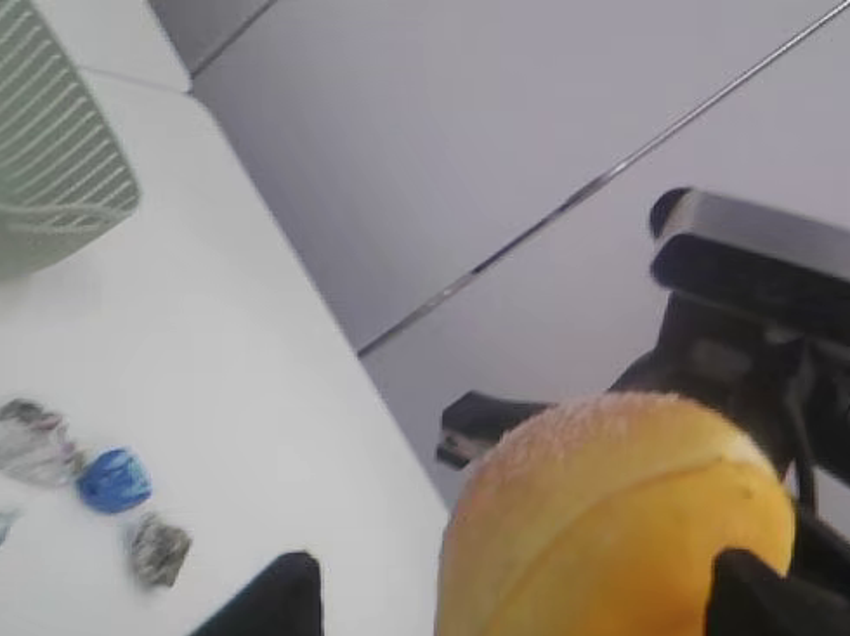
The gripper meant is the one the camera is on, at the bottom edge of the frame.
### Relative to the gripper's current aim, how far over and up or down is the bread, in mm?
right 12, then up 5

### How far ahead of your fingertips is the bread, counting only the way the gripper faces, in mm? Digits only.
16

